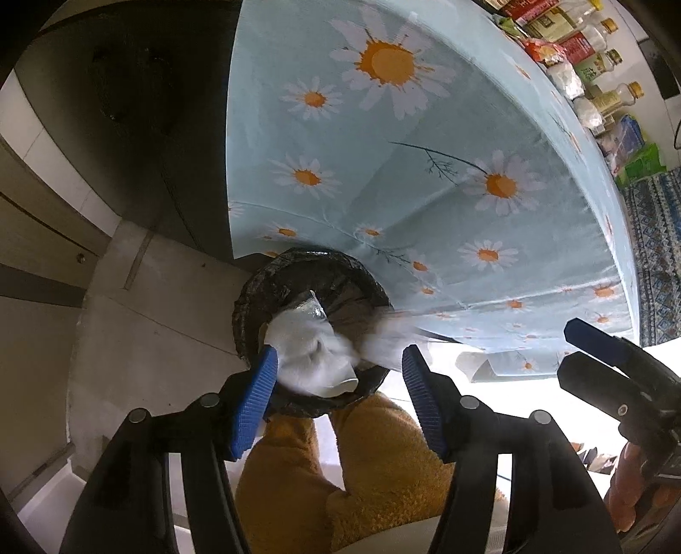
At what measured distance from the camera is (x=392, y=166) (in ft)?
0.56

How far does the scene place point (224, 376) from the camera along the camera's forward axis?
30.12 inches

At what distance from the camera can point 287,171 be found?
0.682 feet

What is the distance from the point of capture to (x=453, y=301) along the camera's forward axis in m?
0.37

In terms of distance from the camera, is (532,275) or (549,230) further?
(532,275)

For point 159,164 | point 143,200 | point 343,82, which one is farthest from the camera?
point 143,200

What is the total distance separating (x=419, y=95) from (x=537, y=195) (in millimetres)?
101

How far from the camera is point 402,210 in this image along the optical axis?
8.67 inches

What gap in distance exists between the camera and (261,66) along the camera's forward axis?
104 mm

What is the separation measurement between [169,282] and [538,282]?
3.042ft

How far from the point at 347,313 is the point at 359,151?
1.107ft

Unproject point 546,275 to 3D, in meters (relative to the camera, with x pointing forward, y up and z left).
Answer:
(0.210, 0.010, -0.210)

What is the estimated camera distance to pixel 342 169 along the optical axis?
191mm

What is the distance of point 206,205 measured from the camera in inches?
15.12

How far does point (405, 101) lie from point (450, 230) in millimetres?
131

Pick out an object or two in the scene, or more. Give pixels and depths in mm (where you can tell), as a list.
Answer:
- daisy-print tablecloth (425, 170): 161 mm
- white crumpled cloth (310, 358)
- black-lined trash bin (310, 298)

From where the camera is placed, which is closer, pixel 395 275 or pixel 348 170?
pixel 348 170

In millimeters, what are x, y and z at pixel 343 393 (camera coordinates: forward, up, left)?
(400, -175, -3)
